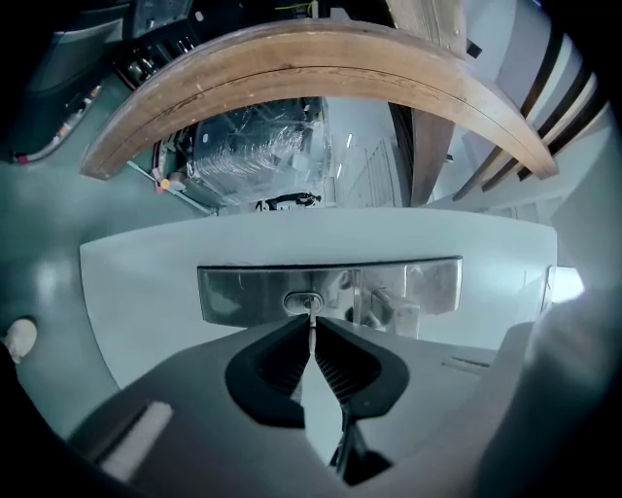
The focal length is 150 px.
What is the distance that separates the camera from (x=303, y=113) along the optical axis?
0.512 meters

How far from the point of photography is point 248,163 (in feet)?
2.138

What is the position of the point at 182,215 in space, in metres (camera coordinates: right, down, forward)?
(-0.916, -0.224, 0.847)

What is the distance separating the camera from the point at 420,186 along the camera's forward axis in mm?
1023

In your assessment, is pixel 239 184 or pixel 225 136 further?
pixel 239 184

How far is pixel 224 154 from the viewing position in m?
0.593

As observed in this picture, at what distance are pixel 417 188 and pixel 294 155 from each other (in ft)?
3.628

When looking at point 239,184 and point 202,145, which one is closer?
point 202,145

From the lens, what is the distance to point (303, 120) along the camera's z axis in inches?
20.53

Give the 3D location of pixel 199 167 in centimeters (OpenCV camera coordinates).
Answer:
(-59.4, -42.6, 62.6)

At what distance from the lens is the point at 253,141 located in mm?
572

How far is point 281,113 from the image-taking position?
0.521m

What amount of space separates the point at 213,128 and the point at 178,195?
56.0cm

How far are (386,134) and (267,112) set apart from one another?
2.845 m

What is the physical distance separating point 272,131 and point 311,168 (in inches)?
10.95

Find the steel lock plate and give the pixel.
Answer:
[243, 292]

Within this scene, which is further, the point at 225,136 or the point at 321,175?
the point at 321,175

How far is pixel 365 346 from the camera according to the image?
66 millimetres
